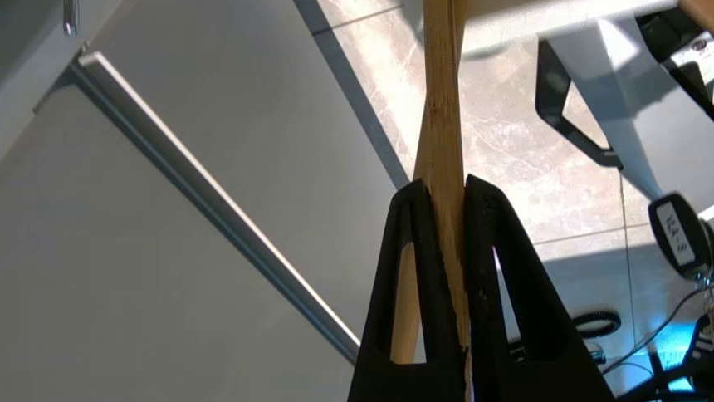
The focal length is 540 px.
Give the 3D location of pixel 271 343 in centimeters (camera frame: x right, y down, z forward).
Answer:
(-7.6, 12.7, 48.6)

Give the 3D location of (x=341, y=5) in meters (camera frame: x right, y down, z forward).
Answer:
(-0.021, -0.275, 0.777)

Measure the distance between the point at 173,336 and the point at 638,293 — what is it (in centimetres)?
116.5

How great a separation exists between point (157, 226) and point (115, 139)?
0.212 ft

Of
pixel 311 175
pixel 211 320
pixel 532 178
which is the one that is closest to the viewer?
pixel 211 320

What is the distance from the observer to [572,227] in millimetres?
1067

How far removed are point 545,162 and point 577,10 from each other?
2.783ft

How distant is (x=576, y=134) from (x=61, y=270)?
1.772ft

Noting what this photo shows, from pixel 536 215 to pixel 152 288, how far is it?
2.750 feet

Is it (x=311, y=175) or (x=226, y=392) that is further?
(x=311, y=175)

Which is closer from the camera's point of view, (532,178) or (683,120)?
(683,120)

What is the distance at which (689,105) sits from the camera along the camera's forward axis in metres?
0.537

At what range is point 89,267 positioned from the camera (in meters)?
0.340

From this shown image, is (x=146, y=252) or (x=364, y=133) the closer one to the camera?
(x=146, y=252)

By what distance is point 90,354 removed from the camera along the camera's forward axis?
0.325 metres

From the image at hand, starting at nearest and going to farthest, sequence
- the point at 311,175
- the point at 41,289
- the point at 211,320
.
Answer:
the point at 41,289 → the point at 211,320 → the point at 311,175

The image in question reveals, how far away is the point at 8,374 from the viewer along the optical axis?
0.928ft

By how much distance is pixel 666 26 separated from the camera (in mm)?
508

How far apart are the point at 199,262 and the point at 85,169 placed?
0.354ft

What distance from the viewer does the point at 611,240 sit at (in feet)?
3.572

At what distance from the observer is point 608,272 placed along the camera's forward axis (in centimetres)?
116.6

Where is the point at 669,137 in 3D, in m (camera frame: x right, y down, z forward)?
(0.343, -0.071, 0.568)

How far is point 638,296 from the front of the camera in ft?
4.052
